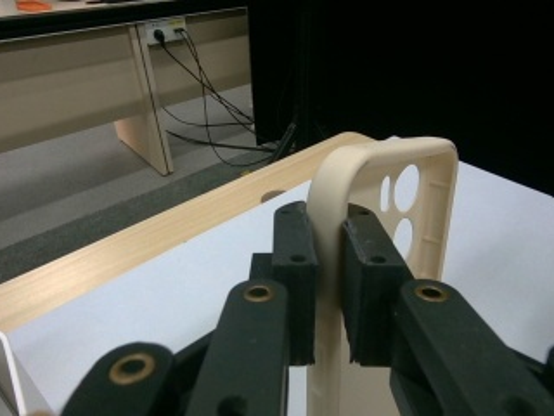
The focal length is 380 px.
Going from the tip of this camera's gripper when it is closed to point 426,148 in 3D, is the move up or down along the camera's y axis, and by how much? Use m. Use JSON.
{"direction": "up", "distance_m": 0.030}

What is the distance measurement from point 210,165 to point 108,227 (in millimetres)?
585

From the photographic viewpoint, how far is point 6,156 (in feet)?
6.778

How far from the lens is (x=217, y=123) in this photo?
228.7 centimetres

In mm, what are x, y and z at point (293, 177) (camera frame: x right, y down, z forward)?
(26, -47, 577)

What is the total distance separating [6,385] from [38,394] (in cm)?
3.6

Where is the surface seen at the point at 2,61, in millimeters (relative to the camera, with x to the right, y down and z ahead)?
(-908, -485, 1268)

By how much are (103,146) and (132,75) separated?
732 millimetres

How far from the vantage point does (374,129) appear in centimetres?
134.2

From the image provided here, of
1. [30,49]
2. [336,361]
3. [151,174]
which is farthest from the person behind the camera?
[151,174]

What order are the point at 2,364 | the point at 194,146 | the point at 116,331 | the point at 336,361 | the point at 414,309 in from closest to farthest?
the point at 414,309 → the point at 336,361 → the point at 2,364 → the point at 116,331 → the point at 194,146

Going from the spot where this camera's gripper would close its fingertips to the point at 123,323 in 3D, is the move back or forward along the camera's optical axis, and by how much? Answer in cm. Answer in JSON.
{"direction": "forward", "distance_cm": 23.2}

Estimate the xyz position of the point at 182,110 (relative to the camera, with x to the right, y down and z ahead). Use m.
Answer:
(-0.609, -0.634, 2.453)

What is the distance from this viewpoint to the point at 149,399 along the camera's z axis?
5.1 cm

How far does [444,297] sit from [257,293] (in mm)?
36

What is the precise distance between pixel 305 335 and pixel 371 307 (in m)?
0.016

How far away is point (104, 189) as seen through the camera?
1.775 meters

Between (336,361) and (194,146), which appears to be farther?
(194,146)

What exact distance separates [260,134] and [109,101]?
2.076 ft

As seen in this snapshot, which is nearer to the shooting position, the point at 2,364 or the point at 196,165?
the point at 2,364

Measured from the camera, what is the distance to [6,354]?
21.4 cm

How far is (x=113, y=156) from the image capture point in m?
2.028

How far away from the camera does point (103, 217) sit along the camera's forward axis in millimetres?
1598

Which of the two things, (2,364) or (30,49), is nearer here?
(2,364)

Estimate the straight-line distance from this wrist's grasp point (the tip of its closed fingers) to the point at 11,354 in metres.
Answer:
0.207

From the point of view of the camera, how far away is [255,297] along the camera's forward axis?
7.3 centimetres

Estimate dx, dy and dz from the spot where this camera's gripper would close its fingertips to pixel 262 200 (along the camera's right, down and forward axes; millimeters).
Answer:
(-34, -19, 417)
